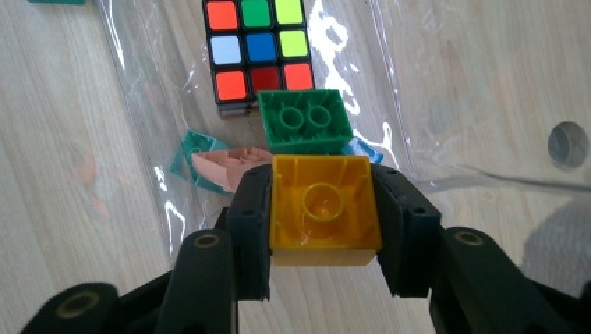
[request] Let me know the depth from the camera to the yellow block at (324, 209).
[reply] The camera is 3.8 inches from the yellow block at (324, 209).
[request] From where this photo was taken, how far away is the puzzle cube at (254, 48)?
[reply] About 6.4 inches.
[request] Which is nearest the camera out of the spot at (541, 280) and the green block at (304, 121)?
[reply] The green block at (304, 121) is closer to the camera.
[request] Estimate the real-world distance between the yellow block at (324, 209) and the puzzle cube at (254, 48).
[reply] roughly 4.2 inches
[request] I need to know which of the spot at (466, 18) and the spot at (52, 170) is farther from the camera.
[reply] I think the spot at (466, 18).
